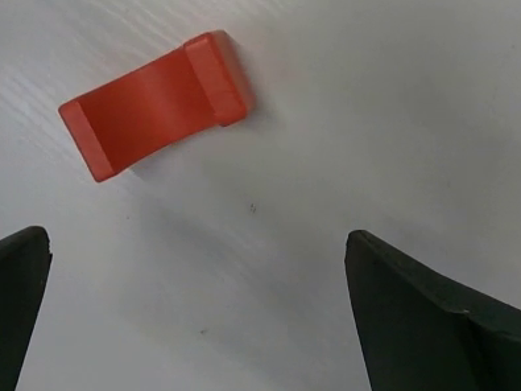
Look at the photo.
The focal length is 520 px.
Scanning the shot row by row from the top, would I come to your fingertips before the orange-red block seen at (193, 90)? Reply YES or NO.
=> NO
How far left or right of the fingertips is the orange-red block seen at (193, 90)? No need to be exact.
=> 2 mm to the left
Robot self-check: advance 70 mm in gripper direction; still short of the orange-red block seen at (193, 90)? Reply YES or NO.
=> NO
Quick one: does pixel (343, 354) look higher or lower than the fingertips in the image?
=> lower
